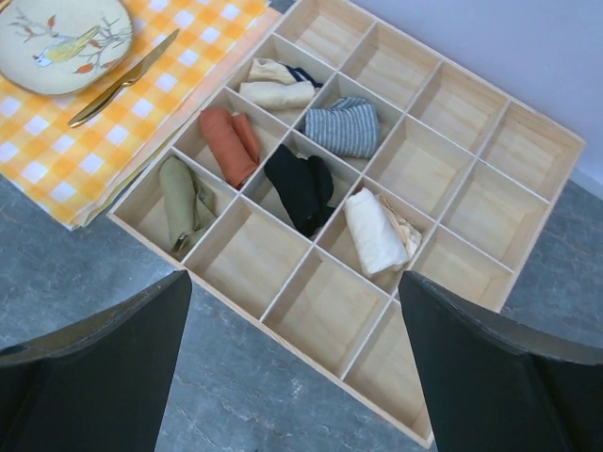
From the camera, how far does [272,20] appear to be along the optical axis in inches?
22.53

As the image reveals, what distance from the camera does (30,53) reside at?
529 mm

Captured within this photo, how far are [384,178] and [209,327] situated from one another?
303 mm

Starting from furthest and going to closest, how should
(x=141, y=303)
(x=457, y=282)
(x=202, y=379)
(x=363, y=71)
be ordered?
1. (x=363, y=71)
2. (x=457, y=282)
3. (x=202, y=379)
4. (x=141, y=303)

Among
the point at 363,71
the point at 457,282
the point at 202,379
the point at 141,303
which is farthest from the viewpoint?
the point at 363,71

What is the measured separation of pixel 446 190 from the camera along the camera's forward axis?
51.1 cm

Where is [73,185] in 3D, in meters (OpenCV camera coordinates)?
(-0.300, -0.056, 0.486)

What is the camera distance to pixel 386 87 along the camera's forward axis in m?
0.548

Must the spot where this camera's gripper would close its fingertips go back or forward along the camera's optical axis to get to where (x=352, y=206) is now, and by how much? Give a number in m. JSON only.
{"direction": "forward", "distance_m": 0.300}

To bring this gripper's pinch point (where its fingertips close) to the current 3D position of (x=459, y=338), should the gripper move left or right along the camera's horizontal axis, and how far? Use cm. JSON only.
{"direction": "right", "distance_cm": 4.3}

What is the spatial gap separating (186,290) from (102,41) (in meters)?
0.555

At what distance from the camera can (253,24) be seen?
56.8 cm

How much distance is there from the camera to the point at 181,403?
42.8 cm

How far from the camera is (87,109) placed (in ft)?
1.694

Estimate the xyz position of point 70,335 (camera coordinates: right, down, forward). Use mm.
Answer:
(-53, 25, 84)

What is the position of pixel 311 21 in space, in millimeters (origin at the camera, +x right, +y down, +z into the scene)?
(18, -321, 572)

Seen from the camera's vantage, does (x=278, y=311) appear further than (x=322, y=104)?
No

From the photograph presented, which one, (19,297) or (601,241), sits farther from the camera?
(601,241)

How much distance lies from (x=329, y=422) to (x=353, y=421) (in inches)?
1.15

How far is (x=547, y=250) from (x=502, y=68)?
0.256m

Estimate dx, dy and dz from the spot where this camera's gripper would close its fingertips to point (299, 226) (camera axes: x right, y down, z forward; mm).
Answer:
(1, -21, 305)

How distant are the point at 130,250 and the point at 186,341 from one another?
0.138 meters

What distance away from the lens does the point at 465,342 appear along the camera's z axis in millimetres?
91

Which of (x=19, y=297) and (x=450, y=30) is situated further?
(x=450, y=30)

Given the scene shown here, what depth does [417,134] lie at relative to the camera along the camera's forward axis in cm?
50.7

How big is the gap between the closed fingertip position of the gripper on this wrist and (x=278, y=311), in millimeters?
315

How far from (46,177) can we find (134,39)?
0.244m
